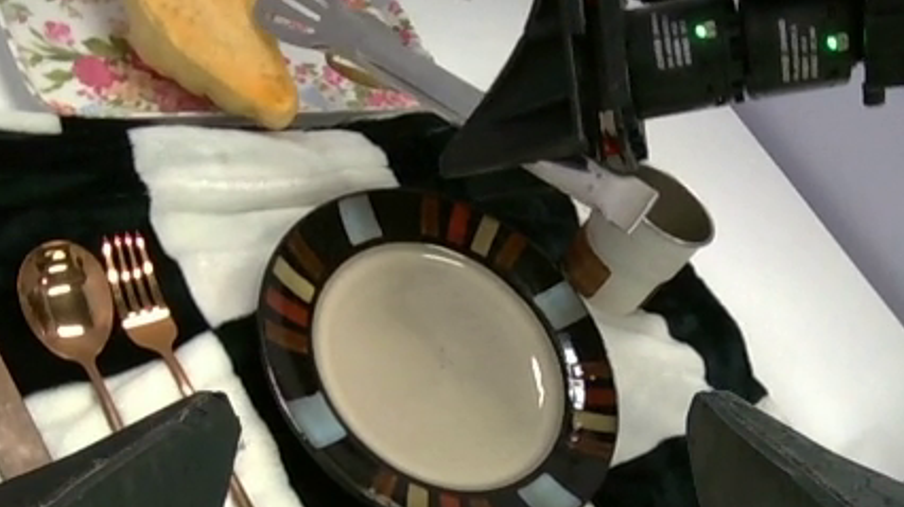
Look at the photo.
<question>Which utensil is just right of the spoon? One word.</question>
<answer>Fork</answer>
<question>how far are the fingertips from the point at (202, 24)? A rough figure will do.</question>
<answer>0.41 m</answer>
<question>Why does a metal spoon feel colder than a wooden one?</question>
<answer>Metal conducts heat away from your hand faster than wood does.</answer>
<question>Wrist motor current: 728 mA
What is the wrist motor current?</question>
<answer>728 mA</answer>
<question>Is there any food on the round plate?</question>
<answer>No, it's empty.</answer>
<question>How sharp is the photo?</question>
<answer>It is slightly soft, with little fine detail.</answer>
